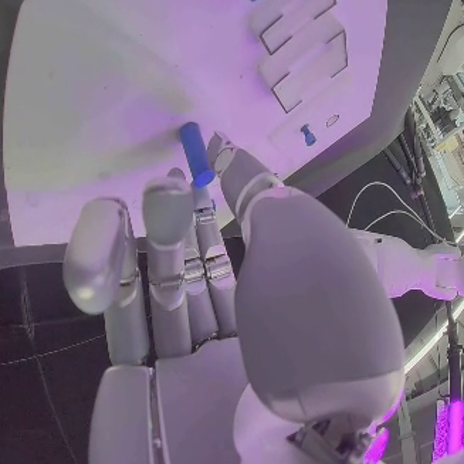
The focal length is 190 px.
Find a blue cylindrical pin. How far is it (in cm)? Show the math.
Location: (190, 136)
Opposite edges: (188, 124), (206, 185)
Apparent size = √((206 - 188)² + (185 - 124)²) = 64 px
True size ≈ 4.4 cm
Depth = focal length × true size / apparent size = 190 × 4.4 / 64 = 13.1 cm
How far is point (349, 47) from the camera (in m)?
0.138
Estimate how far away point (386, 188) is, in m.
0.628
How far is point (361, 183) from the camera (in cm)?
66.0
